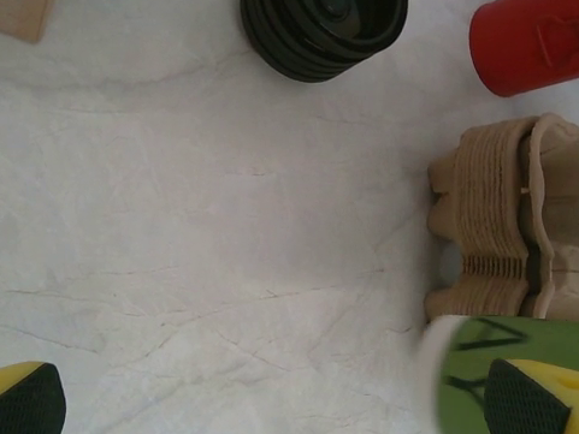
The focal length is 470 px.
depth difference (the point at x=293, y=79 farther than the point at x=42, y=357) (centimetres) = 7.1
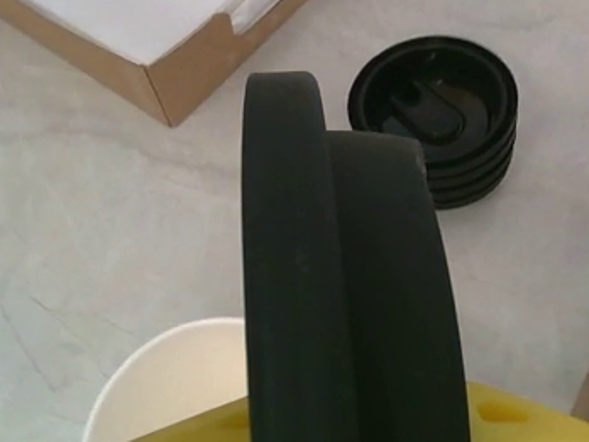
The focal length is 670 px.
depth difference (the point at x=511, y=371 farther than the point at x=466, y=432) (centimetres) = 27.0
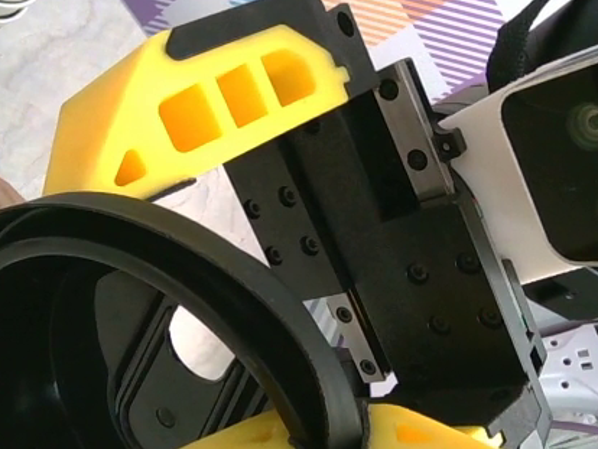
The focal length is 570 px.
depth difference (the point at x=384, y=48 farther than the point at x=543, y=290) (centimetres) = 42.0
